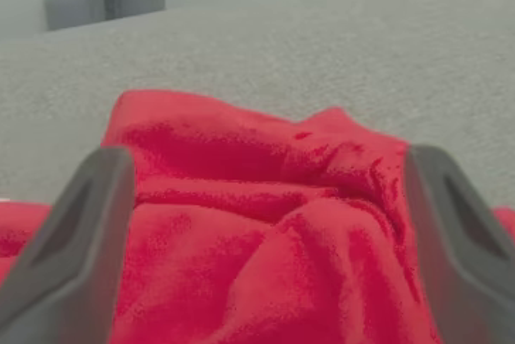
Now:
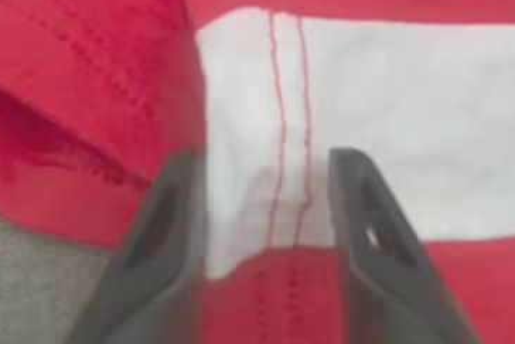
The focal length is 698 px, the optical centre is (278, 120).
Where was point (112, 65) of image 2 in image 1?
out of view
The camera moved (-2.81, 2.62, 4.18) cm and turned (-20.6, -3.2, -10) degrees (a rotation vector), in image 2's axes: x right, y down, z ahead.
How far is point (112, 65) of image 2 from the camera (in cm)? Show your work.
In image 1: out of view, so can't triangulate
Depth by eye ≈ 12.4 cm
